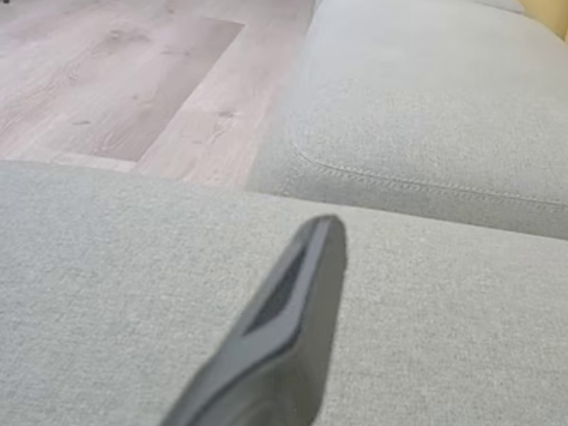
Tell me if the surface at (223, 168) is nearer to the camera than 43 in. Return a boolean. False
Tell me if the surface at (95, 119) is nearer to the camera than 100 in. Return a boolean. True
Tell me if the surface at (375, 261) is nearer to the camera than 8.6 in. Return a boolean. False
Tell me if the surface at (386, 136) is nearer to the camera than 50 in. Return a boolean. True
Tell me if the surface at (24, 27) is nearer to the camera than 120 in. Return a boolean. True
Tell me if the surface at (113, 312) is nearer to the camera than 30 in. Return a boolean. True
